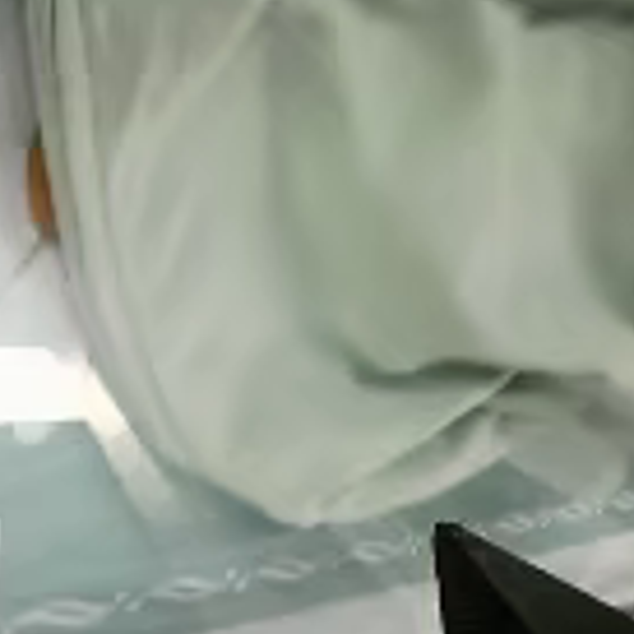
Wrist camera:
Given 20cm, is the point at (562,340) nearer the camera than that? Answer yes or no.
No.
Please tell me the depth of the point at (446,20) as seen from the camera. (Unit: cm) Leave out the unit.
23.9
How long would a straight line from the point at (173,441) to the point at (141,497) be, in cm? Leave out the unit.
1.6
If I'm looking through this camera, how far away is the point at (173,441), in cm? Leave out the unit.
24.3
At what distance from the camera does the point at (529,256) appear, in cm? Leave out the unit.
30.1
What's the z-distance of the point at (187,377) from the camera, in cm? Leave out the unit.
23.4
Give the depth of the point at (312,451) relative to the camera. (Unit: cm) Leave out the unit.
27.6
